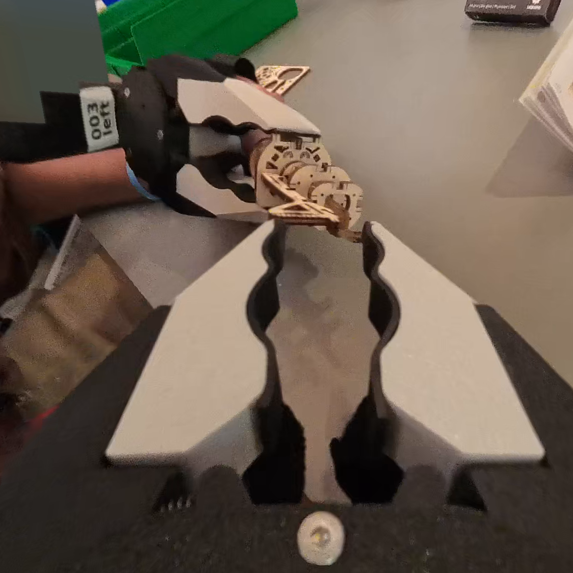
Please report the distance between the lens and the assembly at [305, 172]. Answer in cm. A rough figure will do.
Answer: roughly 19 cm
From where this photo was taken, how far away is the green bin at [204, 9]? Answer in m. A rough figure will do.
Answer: roughly 0.54 m
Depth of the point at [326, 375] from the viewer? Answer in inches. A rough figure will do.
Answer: roughly 9 in
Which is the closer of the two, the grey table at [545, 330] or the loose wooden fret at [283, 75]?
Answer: the grey table
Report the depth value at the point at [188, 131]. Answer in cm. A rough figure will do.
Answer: roughly 27 cm
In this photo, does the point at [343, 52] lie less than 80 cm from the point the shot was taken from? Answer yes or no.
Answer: yes
